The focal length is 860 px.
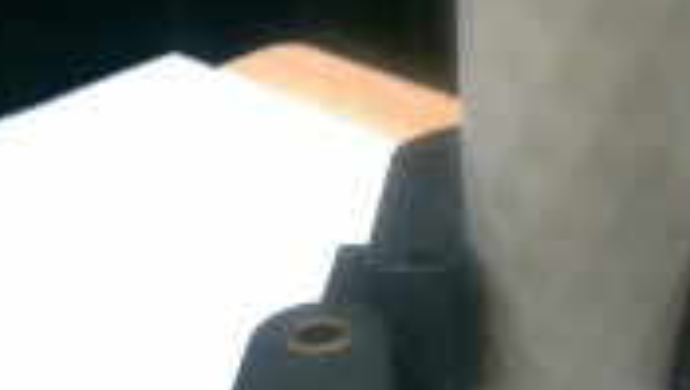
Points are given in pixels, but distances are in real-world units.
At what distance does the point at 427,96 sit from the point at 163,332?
27.4 cm

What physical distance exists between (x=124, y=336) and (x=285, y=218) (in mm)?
97

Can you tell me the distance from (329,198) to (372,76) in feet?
0.61

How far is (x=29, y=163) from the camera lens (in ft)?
1.57

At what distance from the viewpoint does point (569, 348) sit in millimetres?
80

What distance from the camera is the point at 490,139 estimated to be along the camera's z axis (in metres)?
0.07

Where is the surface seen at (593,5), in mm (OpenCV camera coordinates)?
(18, -14, 61)

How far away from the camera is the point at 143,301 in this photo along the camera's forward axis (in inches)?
14.82

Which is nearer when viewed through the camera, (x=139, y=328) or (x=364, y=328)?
(x=364, y=328)

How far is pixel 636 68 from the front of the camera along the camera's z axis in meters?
0.06

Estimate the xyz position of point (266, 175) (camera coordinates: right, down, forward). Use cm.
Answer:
(-3.9, -1.0, 45.8)

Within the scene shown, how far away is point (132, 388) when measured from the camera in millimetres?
333

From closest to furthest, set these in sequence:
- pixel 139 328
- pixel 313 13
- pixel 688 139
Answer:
pixel 688 139
pixel 139 328
pixel 313 13

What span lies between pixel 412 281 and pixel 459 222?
1.0cm

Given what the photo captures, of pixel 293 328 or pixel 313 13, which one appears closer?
pixel 293 328

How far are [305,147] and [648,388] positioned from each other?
401 millimetres

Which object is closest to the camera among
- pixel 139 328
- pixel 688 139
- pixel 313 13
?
pixel 688 139

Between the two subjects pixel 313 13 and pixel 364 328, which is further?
pixel 313 13

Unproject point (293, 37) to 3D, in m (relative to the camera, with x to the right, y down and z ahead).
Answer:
(-0.085, -0.283, 1.565)

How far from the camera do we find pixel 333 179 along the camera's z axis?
453 mm

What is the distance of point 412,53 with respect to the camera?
1.59 m

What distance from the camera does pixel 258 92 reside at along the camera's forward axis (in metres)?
0.54
